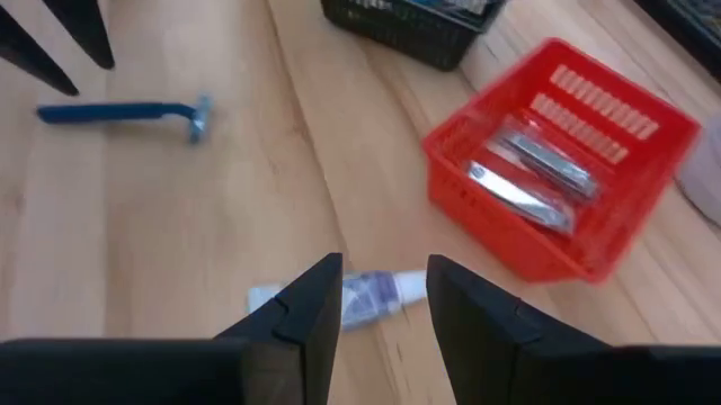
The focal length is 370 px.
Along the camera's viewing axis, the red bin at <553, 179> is 26cm out.
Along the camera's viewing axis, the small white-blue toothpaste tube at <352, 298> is 20cm out.
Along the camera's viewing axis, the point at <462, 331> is 8cm out.
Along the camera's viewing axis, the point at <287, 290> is 8cm out.
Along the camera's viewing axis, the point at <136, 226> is 22cm out.
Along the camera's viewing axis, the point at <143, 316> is 20cm out.
